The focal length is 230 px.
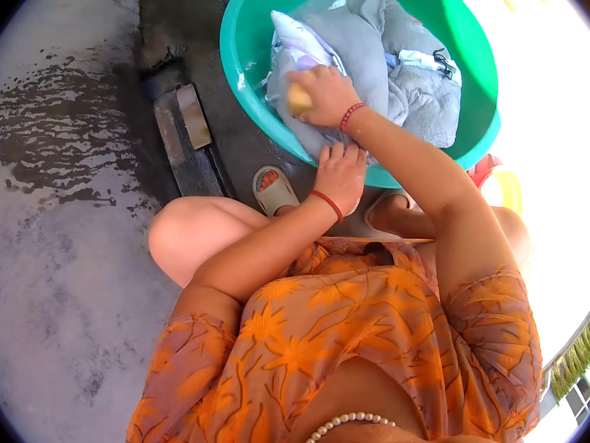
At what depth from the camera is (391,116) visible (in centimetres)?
42.6

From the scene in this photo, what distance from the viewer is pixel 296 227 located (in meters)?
0.33

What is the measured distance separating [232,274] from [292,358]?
15.8cm

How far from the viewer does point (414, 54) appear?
39.1cm

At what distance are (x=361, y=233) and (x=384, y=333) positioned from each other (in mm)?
591

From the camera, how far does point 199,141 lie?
0.62 metres

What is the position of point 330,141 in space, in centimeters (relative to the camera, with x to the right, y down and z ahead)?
(7.0, -16.0, 43.2)

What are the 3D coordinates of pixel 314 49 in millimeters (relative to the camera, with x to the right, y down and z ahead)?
(44, -394, 412)

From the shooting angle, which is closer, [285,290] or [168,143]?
[285,290]

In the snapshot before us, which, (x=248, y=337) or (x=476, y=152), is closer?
(x=248, y=337)

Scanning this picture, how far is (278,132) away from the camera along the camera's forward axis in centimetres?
42.7

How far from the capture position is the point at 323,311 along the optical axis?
0.21m

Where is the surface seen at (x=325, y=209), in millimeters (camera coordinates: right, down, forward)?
(46, -17, 337)

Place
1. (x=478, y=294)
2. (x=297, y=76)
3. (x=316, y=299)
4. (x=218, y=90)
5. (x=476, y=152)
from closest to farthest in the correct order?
(x=478, y=294)
(x=316, y=299)
(x=297, y=76)
(x=476, y=152)
(x=218, y=90)

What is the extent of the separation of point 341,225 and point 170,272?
1.646ft

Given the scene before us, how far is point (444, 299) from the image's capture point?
0.19m

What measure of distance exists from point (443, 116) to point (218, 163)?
0.66 metres

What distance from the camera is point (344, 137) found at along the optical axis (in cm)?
41.9

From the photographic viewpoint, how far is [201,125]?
0.62 metres

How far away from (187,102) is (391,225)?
70.7cm

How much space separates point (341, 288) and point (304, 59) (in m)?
0.44

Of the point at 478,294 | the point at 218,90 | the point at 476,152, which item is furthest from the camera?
the point at 218,90

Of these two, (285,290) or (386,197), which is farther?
(386,197)
